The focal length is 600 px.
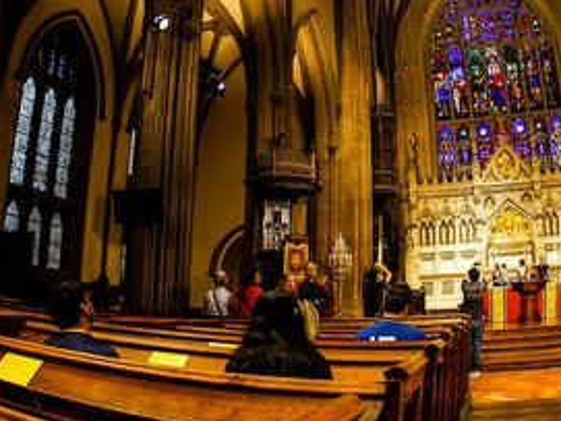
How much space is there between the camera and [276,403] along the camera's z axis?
1.70 metres

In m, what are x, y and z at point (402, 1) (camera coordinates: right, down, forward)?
(5.23, -9.03, 25.55)

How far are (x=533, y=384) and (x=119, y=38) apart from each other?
14879 millimetres

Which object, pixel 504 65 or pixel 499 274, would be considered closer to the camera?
pixel 499 274

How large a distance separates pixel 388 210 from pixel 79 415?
21420 millimetres

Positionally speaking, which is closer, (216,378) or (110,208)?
(216,378)

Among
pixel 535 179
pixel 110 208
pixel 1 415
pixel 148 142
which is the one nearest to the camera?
pixel 1 415

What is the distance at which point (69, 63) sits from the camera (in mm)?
17035

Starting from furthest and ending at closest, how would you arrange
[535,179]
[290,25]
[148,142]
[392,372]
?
[535,179], [290,25], [148,142], [392,372]

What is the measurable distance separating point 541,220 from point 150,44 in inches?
708

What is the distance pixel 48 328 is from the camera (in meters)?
3.99

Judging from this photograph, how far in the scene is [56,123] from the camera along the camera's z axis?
16.8 meters

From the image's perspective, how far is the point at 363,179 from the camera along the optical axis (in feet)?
54.4

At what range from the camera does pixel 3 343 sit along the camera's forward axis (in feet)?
8.19

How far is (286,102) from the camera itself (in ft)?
46.4

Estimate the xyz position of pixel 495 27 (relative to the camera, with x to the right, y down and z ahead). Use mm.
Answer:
(9139, -7836, 25790)

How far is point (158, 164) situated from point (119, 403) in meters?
7.93

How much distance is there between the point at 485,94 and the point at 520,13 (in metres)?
3.90

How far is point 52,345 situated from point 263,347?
98 cm

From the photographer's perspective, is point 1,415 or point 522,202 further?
point 522,202

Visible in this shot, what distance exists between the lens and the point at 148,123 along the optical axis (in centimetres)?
984

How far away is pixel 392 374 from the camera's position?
184 centimetres

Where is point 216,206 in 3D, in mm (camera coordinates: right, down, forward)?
(-2278, -203, 21166)
